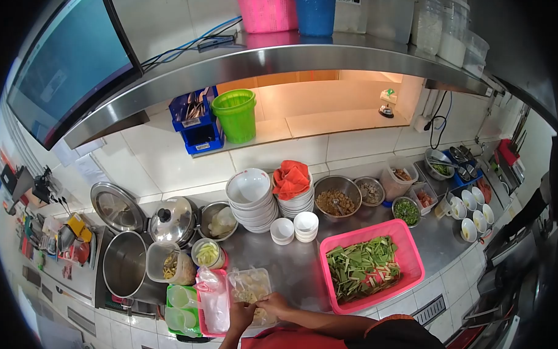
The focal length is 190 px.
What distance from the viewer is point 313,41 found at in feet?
0.894

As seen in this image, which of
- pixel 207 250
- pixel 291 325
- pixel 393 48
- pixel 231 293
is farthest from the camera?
pixel 207 250

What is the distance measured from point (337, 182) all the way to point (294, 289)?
523 mm

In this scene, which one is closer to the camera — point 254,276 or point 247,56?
point 247,56

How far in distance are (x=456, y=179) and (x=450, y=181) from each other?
0.143ft

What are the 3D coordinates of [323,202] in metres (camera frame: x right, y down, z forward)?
(0.206, 0.130, 0.851)

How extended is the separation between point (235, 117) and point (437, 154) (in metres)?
1.115

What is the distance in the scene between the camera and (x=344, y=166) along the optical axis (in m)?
0.835

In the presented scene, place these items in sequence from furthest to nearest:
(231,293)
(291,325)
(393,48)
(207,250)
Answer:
(207,250) → (231,293) → (291,325) → (393,48)

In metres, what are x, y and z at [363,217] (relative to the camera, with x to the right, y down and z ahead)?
(0.441, 0.222, 0.894)

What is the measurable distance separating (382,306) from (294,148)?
1.576 metres

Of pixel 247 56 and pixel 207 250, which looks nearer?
pixel 247 56

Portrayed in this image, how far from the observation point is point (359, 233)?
680 mm

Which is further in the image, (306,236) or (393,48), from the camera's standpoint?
(306,236)

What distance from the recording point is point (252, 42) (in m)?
0.332

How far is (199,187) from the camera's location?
0.812 meters

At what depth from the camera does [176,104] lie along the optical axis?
2.025 ft

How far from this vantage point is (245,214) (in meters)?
0.691

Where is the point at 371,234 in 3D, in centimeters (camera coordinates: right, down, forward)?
(38.8, 25.1, 69.5)

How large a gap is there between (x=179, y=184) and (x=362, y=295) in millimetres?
940

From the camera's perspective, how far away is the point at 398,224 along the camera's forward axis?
0.648 m

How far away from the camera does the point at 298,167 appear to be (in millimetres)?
733

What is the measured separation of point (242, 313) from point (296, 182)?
493 mm
